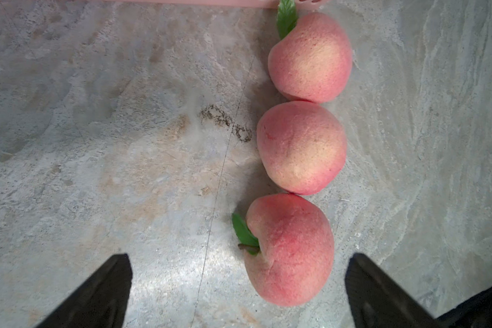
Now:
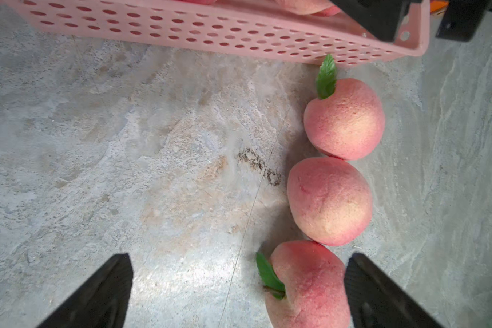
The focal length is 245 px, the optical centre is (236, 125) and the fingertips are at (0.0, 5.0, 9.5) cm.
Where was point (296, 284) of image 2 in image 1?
[267, 235]
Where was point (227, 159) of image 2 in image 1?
[188, 118]
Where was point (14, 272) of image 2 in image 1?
out of view
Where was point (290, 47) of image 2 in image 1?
out of view
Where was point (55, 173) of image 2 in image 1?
out of view
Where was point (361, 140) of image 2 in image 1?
[326, 74]
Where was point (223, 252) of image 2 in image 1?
[195, 215]
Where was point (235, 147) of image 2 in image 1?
[196, 105]
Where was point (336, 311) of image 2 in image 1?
[312, 258]
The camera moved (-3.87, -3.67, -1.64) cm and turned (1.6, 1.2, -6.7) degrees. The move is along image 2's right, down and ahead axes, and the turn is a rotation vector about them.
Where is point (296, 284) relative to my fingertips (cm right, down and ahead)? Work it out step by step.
Match in image 1: (267, 235)
Lens distortion: small
Corrected for the turn = (267, 235) rotated by (-1.6, -1.2, 6.7) degrees = (249, 246)
Parallax in x = 249 - 296 = -47 px
Pixels from centre = 249 - 236 = 13 px
Depth = (focal length · move right - pixels from centre · move ahead) / parallax = (245 · (-3.87) - 13 · (-1.64)) / (-47) = (-948.15 - (-21.32)) / (-47) = -926.83 / (-47) = 19.7 cm
Right of the camera ≈ 4.8 cm
Down from the camera ≈ 12.0 cm
Offset = (right, down, depth) - fingertips = (4.8, 12.0, 19.7) - (0.0, 5.0, 9.5) = (4.8, 7.0, 10.2) cm
If I closed now, would that point be between the fingertips? no
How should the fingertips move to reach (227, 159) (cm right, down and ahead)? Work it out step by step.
Match in image 1: (188, 118)
Lens distortion: small
Corrected for the turn = (188, 118) rotated by (-1.6, -1.2, 6.7) degrees = (183, 119)
Parallax in x = 183 - 227 = -44 px
Pixels from centre = 183 - 236 = -53 px
Depth = (focal length · move right - pixels from centre · move ahead) / parallax = (245 · (-3.87) - (-53) · (-1.64)) / (-44) = (-948.15 - 86.92) / (-44) = -1035.07 / (-44) = 23.5 cm
Right of the camera ≈ -0.9 cm
Down from the camera ≈ 3.0 cm
Offset = (right, down, depth) - fingertips = (-0.9, 3.0, 23.5) - (0.0, 5.0, 9.5) = (-0.9, -2.0, 14.0) cm
If I closed now, would that point be between the fingertips? no
